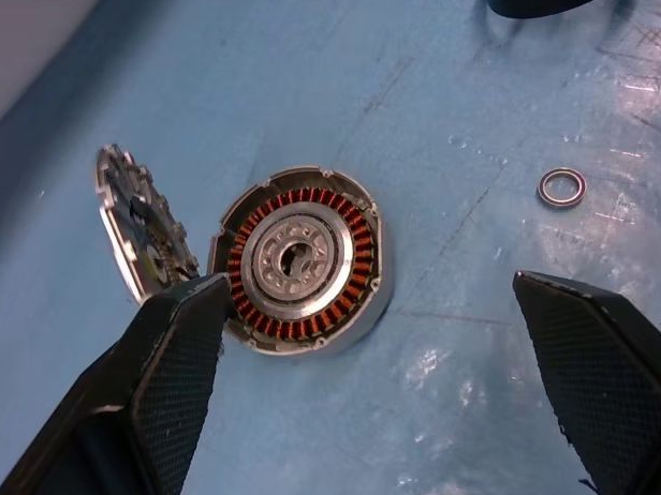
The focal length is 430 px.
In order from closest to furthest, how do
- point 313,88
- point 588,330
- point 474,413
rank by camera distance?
1. point 588,330
2. point 474,413
3. point 313,88

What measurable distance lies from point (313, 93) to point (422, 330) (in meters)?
0.178

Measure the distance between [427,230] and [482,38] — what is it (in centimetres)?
12.9

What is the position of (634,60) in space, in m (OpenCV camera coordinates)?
(0.154, -0.095, 0.211)

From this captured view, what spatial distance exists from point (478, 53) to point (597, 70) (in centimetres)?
6.5

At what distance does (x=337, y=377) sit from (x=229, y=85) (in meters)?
0.236

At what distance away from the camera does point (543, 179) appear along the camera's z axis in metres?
0.205

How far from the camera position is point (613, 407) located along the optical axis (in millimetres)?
69

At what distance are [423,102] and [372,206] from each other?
0.303 feet

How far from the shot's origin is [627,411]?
0.215 feet

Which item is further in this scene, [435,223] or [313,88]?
[313,88]

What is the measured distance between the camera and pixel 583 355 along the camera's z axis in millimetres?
77

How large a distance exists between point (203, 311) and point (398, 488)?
0.145m

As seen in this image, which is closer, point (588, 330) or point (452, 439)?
point (588, 330)

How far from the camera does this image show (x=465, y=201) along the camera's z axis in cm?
21.7

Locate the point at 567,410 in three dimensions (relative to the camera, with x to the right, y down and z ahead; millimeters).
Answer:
(48, 33, 84)

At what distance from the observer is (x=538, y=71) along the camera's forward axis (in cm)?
23.1

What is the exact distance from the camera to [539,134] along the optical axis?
216 mm

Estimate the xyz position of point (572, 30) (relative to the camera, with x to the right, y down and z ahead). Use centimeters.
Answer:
(13.4, -12.1, 23.1)

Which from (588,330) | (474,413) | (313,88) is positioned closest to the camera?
(588,330)

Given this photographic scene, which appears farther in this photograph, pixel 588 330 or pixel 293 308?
pixel 293 308

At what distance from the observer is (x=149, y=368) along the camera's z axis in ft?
0.212

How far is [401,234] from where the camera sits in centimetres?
22.4
